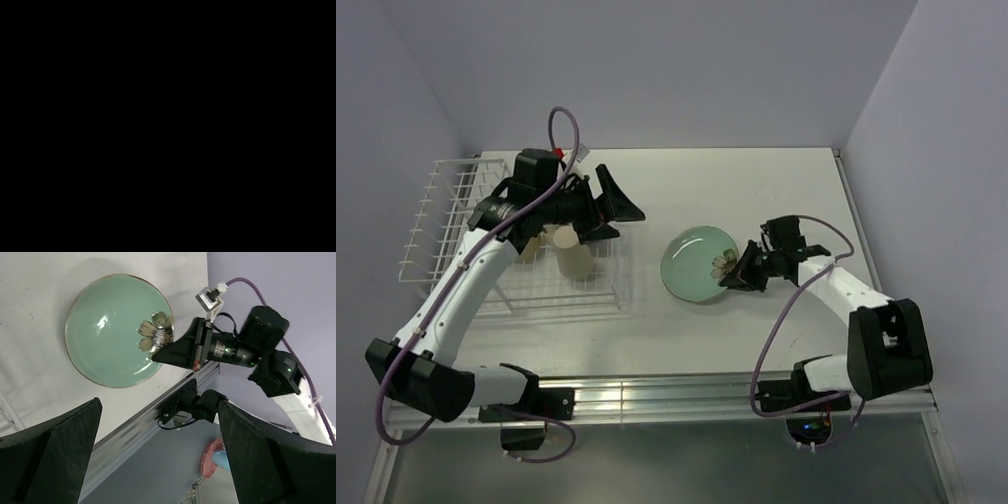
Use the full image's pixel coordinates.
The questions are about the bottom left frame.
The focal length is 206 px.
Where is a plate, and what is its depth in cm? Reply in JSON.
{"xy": [113, 331], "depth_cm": 37.9}
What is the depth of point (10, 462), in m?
0.065
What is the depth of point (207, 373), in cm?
80.3
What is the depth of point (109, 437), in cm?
48.5
